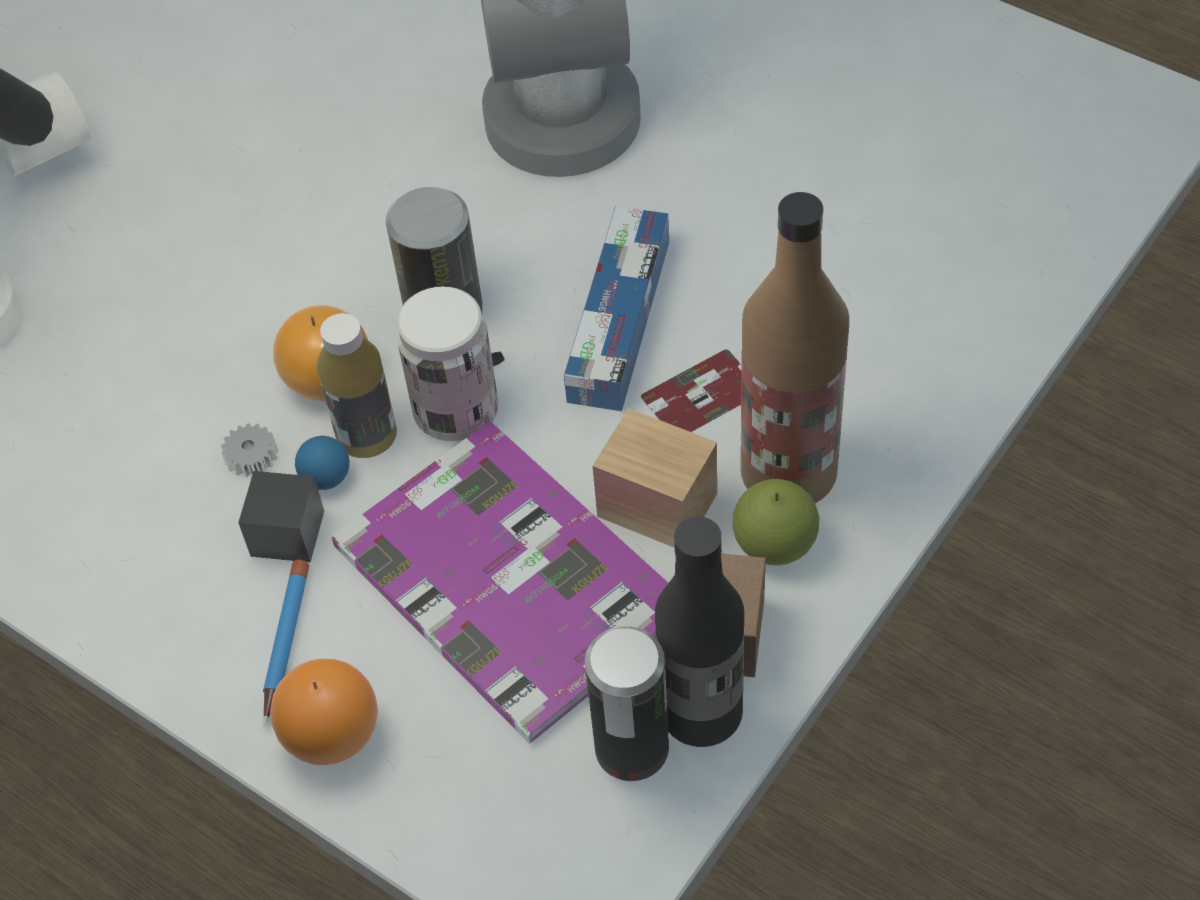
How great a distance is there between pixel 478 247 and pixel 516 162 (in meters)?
0.094

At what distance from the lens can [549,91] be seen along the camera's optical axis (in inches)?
66.98

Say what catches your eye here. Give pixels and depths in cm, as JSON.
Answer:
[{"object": "bottle", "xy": [701, 639], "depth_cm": 130.0}, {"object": "jar", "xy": [447, 363], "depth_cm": 150.4}]

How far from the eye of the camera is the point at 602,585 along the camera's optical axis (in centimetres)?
148.5

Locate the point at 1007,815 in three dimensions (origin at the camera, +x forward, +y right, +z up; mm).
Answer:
(2337, 481, -432)

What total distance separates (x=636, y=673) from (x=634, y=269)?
0.443m

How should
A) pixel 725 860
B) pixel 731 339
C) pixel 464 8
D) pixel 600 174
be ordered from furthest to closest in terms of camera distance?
1. pixel 725 860
2. pixel 464 8
3. pixel 600 174
4. pixel 731 339

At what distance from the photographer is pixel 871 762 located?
2.386 m

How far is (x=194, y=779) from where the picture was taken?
2420 mm

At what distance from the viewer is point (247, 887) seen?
2.334m

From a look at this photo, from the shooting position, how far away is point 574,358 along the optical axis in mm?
1581

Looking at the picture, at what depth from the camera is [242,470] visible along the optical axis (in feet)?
5.148

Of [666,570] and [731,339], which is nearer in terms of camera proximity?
[666,570]

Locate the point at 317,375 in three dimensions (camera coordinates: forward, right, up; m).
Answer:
(1.567, -0.224, 0.059)

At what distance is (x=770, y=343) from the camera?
138.1cm

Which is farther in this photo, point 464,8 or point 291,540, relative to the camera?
point 464,8

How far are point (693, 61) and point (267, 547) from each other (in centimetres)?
63.1

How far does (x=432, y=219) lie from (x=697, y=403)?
258 mm
